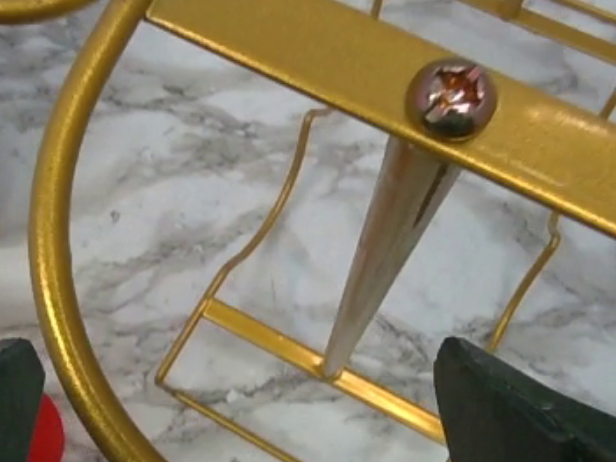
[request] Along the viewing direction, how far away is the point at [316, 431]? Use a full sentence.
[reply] The range from the camera to the point at [316, 431] is 0.386 m.
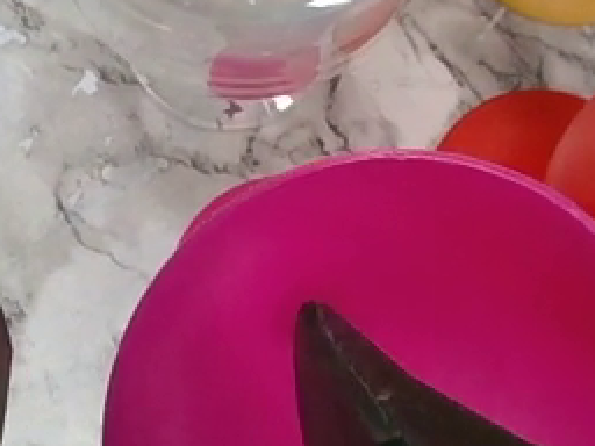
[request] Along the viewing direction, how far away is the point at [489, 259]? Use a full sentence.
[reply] The range from the camera to the point at [489, 259] is 0.138 m.
